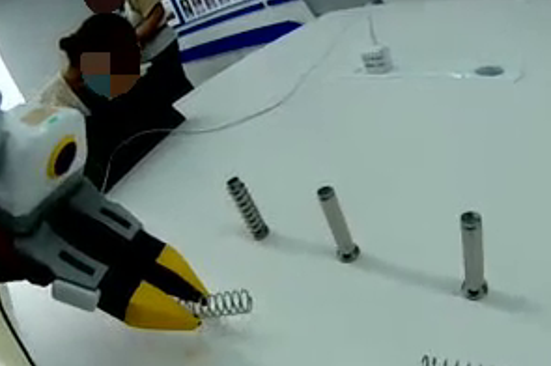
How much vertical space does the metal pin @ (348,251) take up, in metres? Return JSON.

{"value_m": 0.056}

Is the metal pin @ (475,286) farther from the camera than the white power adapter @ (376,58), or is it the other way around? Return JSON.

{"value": "white power adapter"}

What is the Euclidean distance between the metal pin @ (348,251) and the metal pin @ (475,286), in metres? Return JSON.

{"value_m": 0.094}

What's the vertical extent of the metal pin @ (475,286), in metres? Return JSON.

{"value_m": 0.056}

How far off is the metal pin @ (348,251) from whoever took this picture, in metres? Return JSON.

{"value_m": 0.276}

